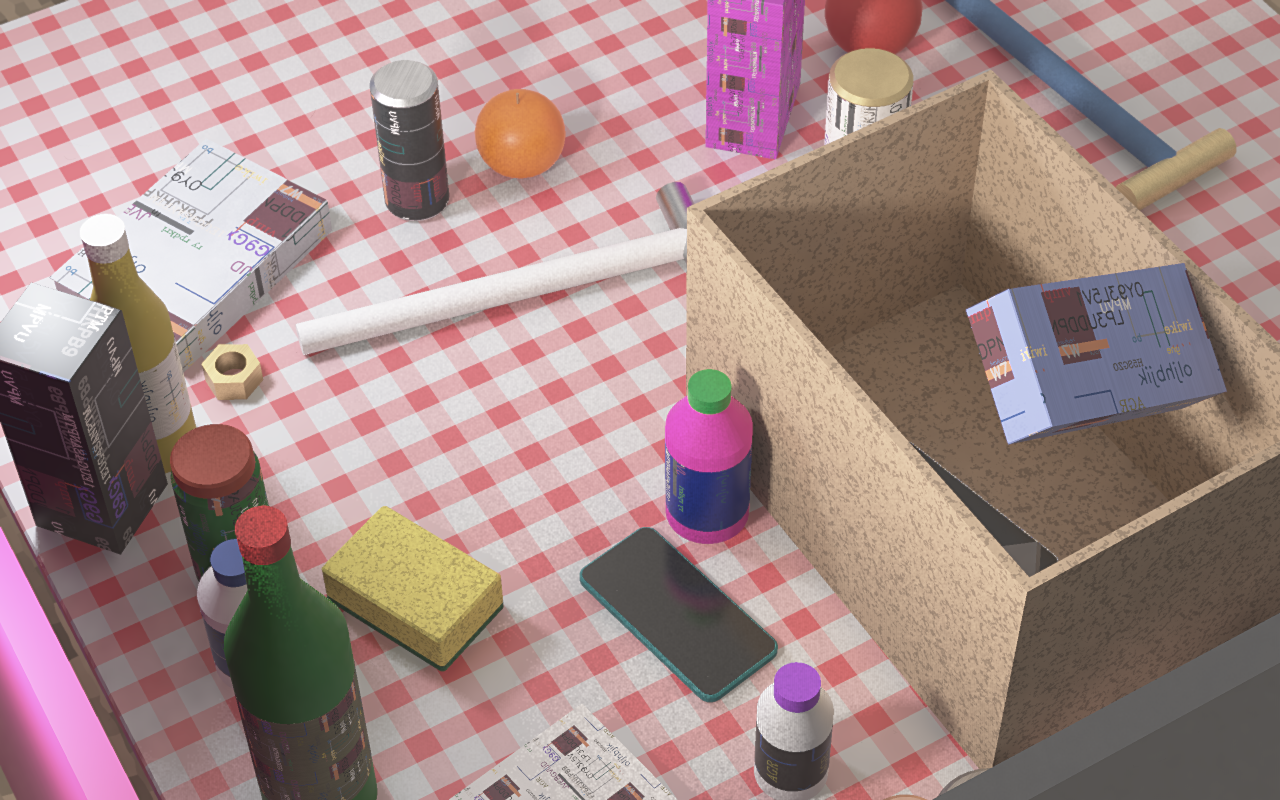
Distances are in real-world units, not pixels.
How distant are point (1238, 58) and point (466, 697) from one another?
2.964ft

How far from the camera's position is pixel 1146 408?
1543 mm

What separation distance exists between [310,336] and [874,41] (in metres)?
0.547

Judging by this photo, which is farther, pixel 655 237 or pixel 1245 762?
pixel 655 237

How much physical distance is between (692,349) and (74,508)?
45.8 cm

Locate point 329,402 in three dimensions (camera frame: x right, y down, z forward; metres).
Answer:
(-0.236, 0.002, 1.817)

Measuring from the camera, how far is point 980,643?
1.519 meters

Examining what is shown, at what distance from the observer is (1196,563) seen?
154.1cm

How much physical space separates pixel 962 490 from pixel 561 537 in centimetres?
29.5

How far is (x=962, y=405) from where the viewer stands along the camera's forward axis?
5.921 ft

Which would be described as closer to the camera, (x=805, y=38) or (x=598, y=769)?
(x=598, y=769)

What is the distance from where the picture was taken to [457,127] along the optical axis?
2.008 m

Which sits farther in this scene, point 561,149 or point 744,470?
point 561,149

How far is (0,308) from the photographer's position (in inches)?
74.11

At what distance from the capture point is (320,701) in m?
1.451

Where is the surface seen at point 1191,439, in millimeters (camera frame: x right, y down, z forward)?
(389, 28, 1683)

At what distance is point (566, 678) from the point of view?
1.656 m
